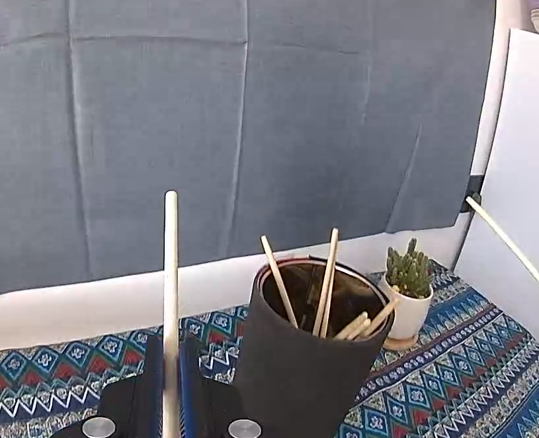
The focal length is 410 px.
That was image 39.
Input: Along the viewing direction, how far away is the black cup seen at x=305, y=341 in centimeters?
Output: 24.9
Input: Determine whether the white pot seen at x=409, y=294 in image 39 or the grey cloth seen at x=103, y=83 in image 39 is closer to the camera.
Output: grey cloth
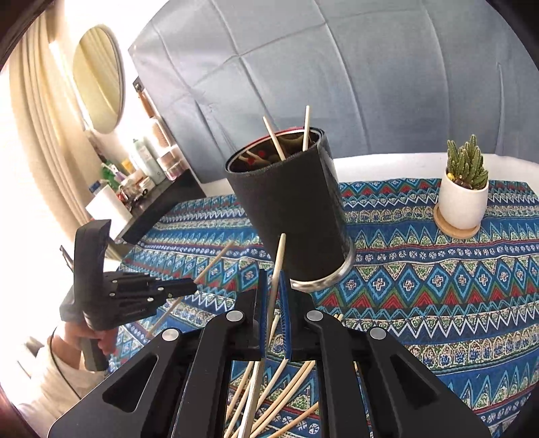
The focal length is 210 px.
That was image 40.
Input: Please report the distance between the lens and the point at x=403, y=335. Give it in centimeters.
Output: 15.4
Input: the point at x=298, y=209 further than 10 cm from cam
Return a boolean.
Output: true
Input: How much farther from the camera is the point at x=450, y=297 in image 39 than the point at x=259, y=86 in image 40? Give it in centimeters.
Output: 24.1
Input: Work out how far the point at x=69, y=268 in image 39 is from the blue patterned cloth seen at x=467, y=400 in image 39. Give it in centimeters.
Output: 53.6
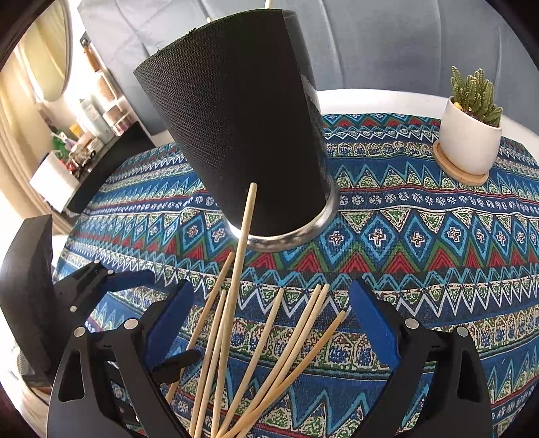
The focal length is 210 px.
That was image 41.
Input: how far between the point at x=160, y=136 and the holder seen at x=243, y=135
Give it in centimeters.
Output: 61.2
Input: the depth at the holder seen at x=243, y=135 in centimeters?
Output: 10.0
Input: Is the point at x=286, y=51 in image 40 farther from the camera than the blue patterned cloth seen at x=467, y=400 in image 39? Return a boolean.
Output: false
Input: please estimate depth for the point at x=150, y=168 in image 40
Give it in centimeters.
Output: 73.6
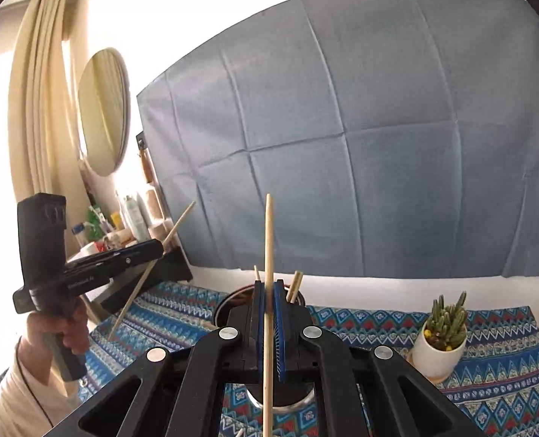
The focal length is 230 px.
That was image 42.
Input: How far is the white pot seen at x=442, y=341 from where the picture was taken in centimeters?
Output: 20.3
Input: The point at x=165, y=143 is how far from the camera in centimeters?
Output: 61.1
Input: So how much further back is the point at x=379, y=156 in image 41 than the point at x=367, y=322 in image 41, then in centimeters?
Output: 12.2
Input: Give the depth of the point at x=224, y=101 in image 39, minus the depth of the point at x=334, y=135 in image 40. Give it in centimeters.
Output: 6.7
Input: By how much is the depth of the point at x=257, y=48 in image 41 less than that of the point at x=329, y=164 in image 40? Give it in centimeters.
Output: 11.0
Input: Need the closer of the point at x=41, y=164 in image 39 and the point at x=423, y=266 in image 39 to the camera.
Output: point at x=41, y=164 in image 39
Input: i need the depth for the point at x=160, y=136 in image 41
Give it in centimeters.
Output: 55.5
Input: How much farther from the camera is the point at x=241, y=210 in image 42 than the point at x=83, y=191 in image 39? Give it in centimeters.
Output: 12.5
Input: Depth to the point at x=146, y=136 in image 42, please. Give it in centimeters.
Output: 64.5
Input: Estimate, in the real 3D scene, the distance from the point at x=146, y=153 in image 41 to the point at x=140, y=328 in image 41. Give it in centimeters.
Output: 50.3
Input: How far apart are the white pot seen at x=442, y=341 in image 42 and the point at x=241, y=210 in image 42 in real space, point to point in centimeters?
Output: 49.6
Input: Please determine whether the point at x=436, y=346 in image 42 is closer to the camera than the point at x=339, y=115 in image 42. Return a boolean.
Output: true
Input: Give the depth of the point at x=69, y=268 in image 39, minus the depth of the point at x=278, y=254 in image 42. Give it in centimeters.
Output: -9.3
